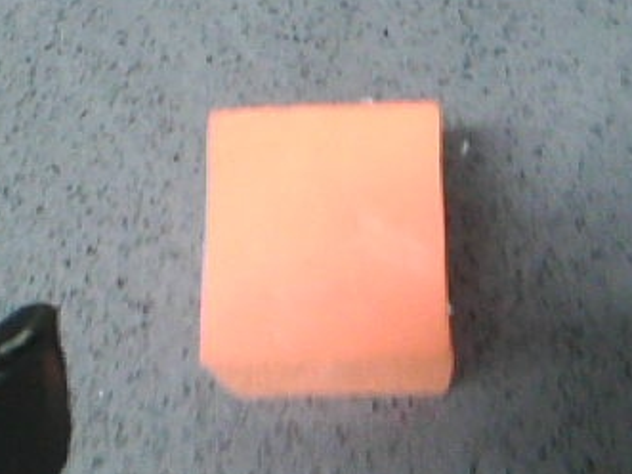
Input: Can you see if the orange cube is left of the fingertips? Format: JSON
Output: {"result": true}
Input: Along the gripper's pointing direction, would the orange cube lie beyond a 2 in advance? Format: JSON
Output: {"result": true}
